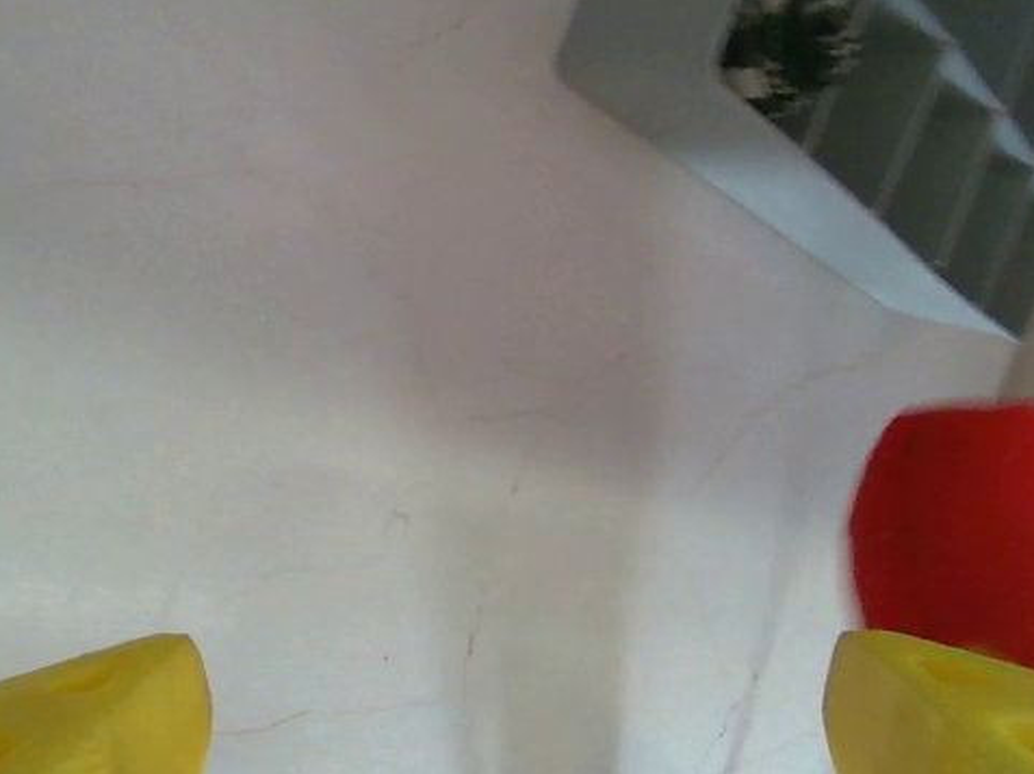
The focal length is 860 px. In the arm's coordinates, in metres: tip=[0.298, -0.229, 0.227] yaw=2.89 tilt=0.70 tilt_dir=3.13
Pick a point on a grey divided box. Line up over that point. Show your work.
Grey divided box: at (931, 176)
Going straight down, the gripper lands at: (65, 331)
Error right in the image ≈ 0.353 m
Error up in the image ≈ 0.026 m
Image right, in the arm's axes = (cos(yaw), sin(yaw)) = (cos(2.89), sin(2.89)) = (-0.969, 0.249)
Image up, in the arm's axes = (-sin(yaw), cos(yaw)) = (-0.249, -0.969)
Move = error right * image right + error up * image up = 0.353 * (-0.969, 0.249) + 0.026 * (-0.249, -0.969) = (-0.349, 0.063) m
New position = tip + move = (0.298, -0.229) + (-0.349, 0.063) = (-0.051, -0.166) m
Length of the move = sqrt((-0.349)^2 + 0.063^2) = 0.355 m
Lined up before the move (within 0.02 m)? 0.355 >= 0.02, so no
